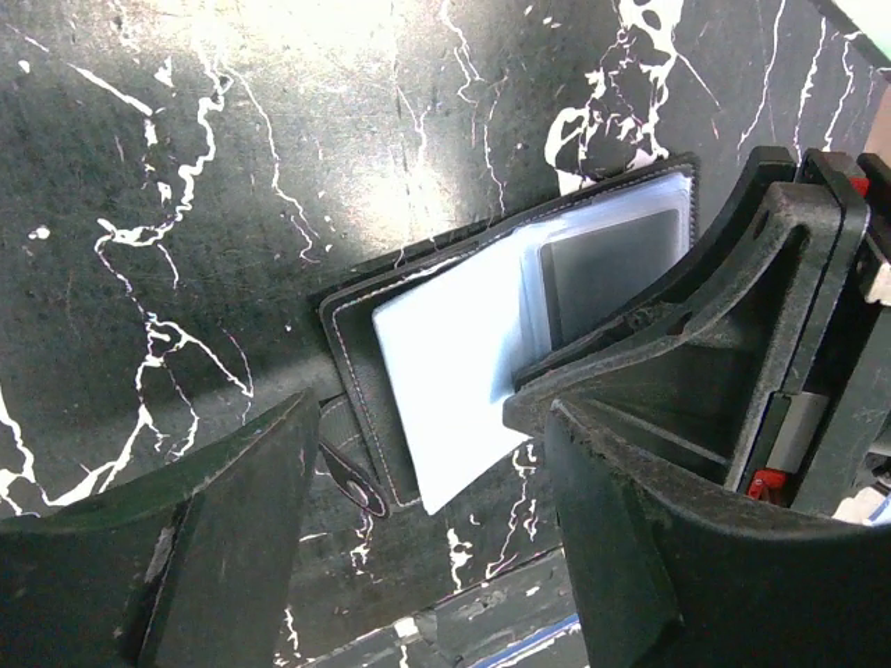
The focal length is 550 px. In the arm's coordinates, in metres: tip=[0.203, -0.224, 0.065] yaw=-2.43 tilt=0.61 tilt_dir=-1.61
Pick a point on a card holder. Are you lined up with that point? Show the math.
Card holder: pixel (344, 312)
Going straight down, the gripper lands at: (377, 346)
Error right in the picture ≈ -0.009 m
Error up in the picture ≈ 0.010 m
Picture right, in the arm's axes = (cos(yaw), sin(yaw)) = (cos(-2.43), sin(-2.43)) = (-0.757, -0.653)
Picture up, in the arm's axes = (-sin(yaw), cos(yaw)) = (0.653, -0.757)
Move = error right * picture right + error up * picture up = -0.009 * (-0.757, -0.653) + 0.010 * (0.653, -0.757) = (0.013, -0.002) m
Target = tip + move = (0.203, -0.224) + (0.013, -0.002) = (0.216, -0.226) m
Distance to move = sqrt(0.013^2 + (-0.002)^2) = 0.013 m
Lined up (within 0.02 m)? 0.013 < 0.02, so yes
